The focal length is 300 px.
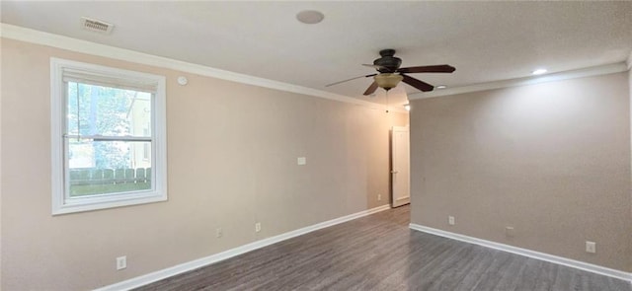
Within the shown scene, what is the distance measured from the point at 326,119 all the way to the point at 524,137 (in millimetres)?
2937

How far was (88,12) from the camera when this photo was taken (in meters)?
2.15

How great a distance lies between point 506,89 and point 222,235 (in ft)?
14.2

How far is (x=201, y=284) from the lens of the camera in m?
3.13

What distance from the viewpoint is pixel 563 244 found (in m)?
3.69

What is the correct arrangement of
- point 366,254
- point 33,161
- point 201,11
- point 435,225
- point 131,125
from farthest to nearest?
point 435,225 > point 366,254 > point 131,125 > point 33,161 > point 201,11

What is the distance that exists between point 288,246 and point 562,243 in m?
3.52

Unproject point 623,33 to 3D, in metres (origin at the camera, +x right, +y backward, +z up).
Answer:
(2.53, -2.44, 0.93)

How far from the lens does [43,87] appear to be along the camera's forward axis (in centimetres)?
256

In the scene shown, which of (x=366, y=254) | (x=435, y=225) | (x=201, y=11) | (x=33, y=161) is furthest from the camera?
(x=435, y=225)

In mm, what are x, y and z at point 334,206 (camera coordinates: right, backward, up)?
(335, -5434, -1123)

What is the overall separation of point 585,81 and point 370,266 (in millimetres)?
3377

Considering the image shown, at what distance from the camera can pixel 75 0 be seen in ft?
6.52

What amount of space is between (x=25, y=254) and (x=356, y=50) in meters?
3.43

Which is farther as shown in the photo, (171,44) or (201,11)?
(171,44)

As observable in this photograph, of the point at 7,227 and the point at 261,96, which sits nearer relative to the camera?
the point at 7,227

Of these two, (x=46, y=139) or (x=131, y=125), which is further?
(x=131, y=125)

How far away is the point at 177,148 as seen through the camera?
133 inches

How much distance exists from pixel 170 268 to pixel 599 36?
4.71 meters

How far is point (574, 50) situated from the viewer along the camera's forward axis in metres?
2.88

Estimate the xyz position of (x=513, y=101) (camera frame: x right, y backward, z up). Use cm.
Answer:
(271, -408, 61)

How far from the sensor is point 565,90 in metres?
3.66

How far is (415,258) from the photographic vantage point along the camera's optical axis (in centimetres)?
383
